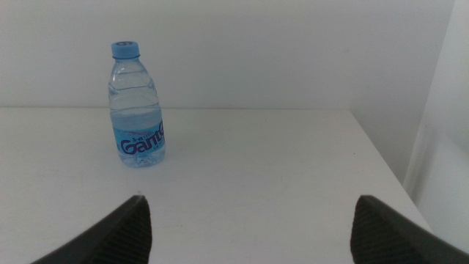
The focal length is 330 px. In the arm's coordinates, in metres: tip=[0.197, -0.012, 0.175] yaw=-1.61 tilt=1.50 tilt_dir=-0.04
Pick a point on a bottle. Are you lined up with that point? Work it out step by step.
Bottle: pixel (134, 103)
Spot straight below the gripper: below the image
Gap right in the image ≈ -0.132 m
Gap up in the image ≈ 0.302 m
Image right, in the arm's axes = (cos(yaw), sin(yaw)) = (cos(-1.61), sin(-1.61)) = (-0.039, -0.999)
Image up, in the arm's axes = (-sin(yaw), cos(yaw)) = (0.999, -0.039)
Move = gap right × image right + gap up × image up = -0.132 × (-0.039, -0.999) + 0.302 × (0.999, -0.039) = (0.307, 0.120) m
New position = tip + move = (0.197, -0.012) + (0.307, 0.120) = (0.504, 0.108) m
Length of the move = √(0.307² + 0.120²) = 0.330 m
Lined up (within 0.02 m)? 0.330 ≥ 0.02, so no
